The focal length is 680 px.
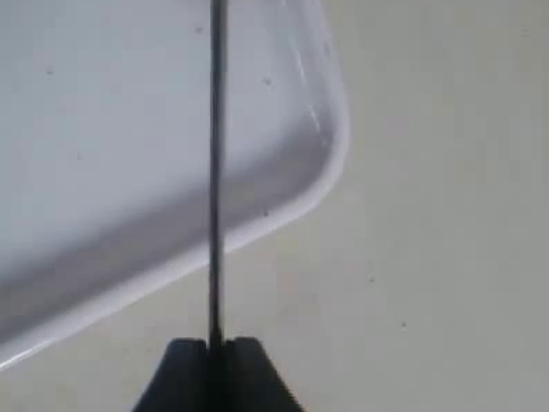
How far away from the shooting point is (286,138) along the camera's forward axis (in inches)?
8.68

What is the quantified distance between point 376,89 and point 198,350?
0.157 meters

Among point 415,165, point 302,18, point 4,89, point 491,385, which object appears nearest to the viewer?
point 4,89

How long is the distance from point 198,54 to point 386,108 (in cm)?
7.7

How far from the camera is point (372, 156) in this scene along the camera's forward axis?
9.58 inches

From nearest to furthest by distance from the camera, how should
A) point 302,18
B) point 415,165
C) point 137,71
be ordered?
point 137,71 → point 302,18 → point 415,165

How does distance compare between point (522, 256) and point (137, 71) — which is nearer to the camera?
point (137, 71)

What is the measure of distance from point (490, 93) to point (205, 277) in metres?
0.143

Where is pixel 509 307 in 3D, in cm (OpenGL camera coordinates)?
(9.4, -4.1, -28.7)

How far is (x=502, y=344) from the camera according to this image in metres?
0.286

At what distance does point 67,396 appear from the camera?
0.182 metres

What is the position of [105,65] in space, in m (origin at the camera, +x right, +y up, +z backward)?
(-0.047, 0.039, -0.185)

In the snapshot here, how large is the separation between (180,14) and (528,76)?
16.0 cm

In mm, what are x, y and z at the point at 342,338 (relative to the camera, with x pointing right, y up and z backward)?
(23, -45, -237)

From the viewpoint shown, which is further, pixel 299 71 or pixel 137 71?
pixel 299 71

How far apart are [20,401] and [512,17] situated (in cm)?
23.2

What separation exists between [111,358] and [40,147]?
62 mm

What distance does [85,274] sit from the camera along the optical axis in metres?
0.183

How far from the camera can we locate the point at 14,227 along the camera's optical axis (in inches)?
6.77

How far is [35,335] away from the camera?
6.75 inches

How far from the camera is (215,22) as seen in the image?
205mm

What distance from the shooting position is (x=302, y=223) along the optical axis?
0.744ft

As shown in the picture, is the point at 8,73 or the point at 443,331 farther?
the point at 443,331
